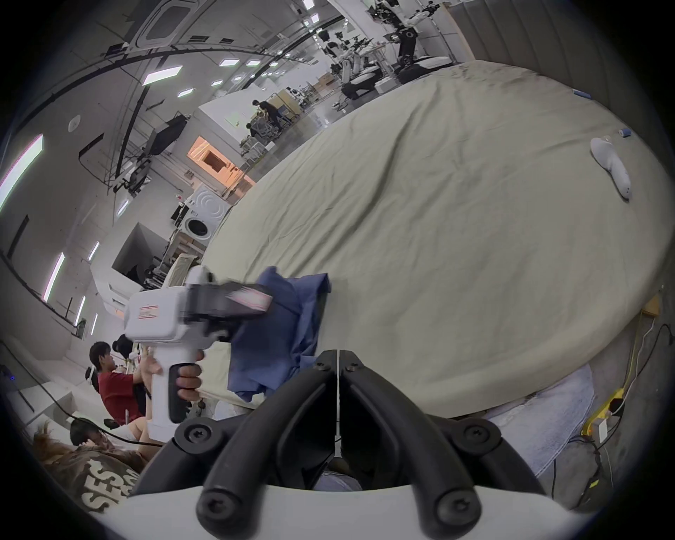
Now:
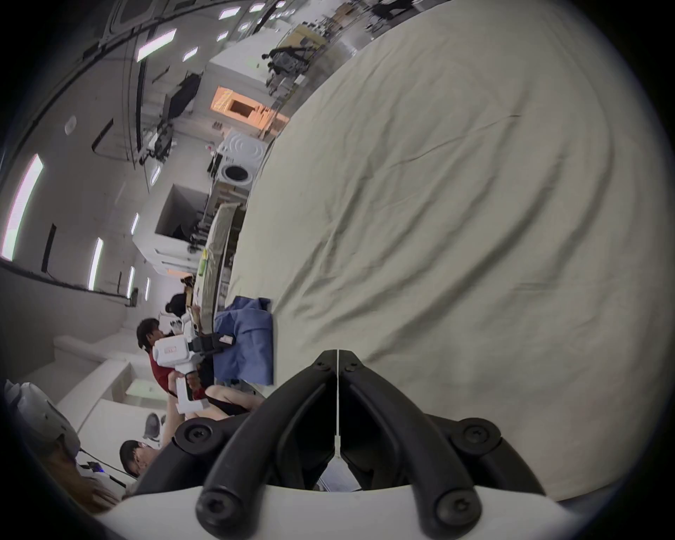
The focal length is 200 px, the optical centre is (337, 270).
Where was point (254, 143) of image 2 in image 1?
[218, 202]
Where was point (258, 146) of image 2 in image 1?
[221, 206]
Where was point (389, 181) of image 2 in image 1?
[270, 250]
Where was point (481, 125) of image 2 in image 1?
[310, 219]
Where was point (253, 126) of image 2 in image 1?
[221, 182]
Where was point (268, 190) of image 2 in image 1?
[218, 249]
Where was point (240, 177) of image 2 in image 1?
[201, 232]
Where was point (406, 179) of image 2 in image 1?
[275, 248]
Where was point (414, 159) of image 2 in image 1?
[281, 238]
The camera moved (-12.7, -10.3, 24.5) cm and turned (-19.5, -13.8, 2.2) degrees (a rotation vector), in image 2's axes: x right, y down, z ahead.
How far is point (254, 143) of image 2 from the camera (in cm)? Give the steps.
Same point in image 1: (218, 202)
Lens distortion: too large to triangulate
Estimated depth ≈ 234.8 cm
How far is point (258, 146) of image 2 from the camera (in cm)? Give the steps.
Same point in image 1: (221, 206)
Lens distortion: too large to triangulate
Estimated depth ≈ 239.4 cm
